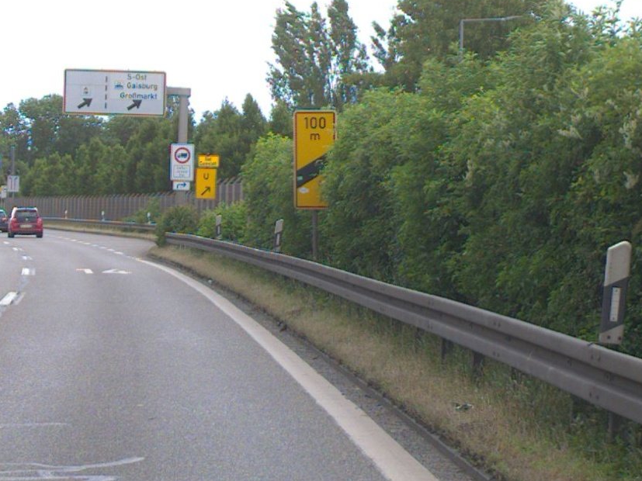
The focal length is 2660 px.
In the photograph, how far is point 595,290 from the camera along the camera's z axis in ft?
62.3

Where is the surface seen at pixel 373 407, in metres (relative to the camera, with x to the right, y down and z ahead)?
(0.41, 1.28, 20.55)

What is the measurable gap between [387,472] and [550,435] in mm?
1014

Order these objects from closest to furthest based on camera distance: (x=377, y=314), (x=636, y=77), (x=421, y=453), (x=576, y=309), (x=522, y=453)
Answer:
1. (x=522, y=453)
2. (x=421, y=453)
3. (x=636, y=77)
4. (x=576, y=309)
5. (x=377, y=314)

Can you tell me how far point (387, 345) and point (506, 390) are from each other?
7148 millimetres

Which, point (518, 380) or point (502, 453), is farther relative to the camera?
point (518, 380)

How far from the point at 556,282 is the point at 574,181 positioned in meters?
1.00

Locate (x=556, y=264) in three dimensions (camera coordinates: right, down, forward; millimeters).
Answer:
(1759, 175, 20039)

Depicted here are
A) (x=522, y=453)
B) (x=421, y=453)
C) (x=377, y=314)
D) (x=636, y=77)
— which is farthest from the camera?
(x=377, y=314)

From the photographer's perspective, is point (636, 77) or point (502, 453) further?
point (636, 77)

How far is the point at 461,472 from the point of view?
15620 mm

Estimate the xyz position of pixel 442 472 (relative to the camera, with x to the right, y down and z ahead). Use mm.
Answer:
(715, 1351, 15636)

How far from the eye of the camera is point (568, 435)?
50.5 feet

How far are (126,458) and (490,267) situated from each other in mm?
8831

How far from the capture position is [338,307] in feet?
112

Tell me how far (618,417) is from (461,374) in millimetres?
6649

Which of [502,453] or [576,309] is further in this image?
[576,309]

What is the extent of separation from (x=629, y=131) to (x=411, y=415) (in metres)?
3.33

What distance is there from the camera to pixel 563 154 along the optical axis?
20.3 meters

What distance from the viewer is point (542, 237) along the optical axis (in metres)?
21.0

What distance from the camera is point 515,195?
24715mm

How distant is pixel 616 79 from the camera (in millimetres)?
18990

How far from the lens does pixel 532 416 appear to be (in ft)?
54.8
